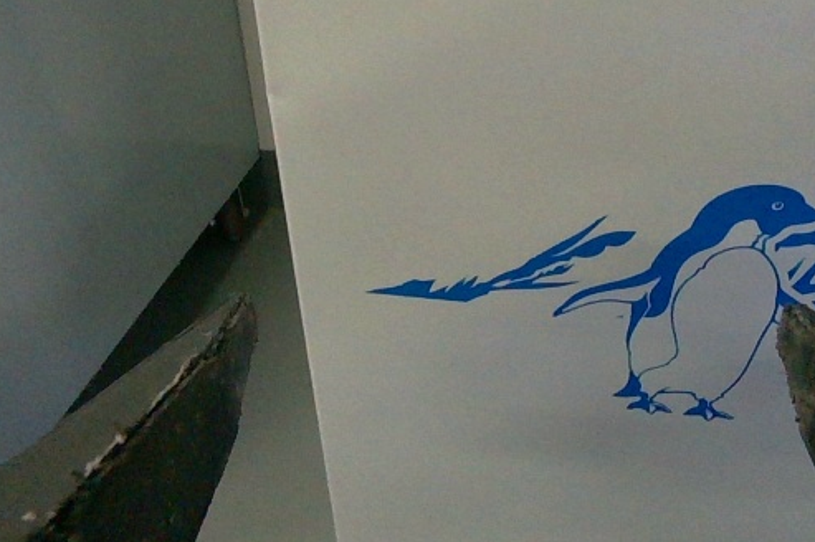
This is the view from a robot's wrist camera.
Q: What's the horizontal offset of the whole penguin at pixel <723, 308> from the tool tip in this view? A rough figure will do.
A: 0.10 meters right
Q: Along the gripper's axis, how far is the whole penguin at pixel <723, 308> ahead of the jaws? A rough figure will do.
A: around 0.14 meters
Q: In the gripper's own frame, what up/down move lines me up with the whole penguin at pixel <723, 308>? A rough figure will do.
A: 0.11 meters down
